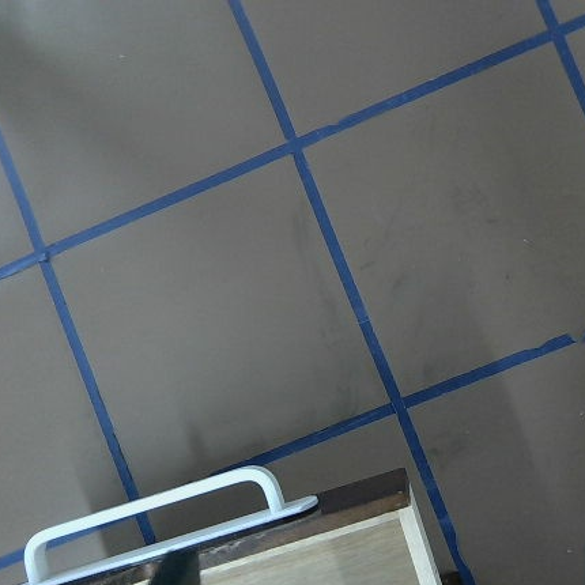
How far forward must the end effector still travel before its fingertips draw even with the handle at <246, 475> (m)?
Approximately 0.22 m
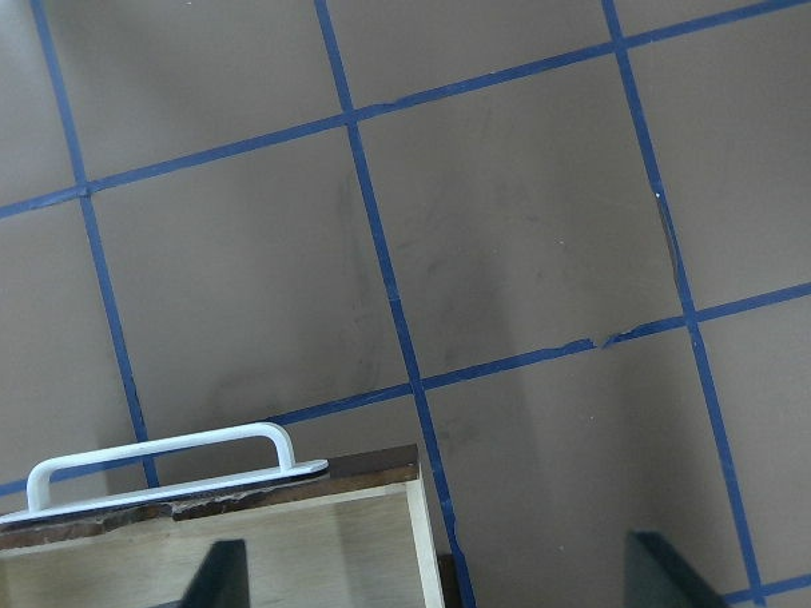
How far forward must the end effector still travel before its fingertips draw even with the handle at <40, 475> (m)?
Approximately 0.22 m
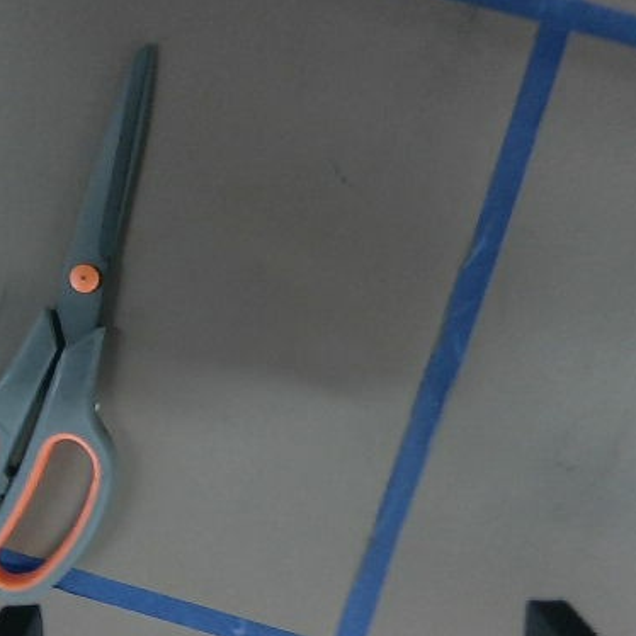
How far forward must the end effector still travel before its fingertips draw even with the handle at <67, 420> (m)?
Approximately 0.12 m
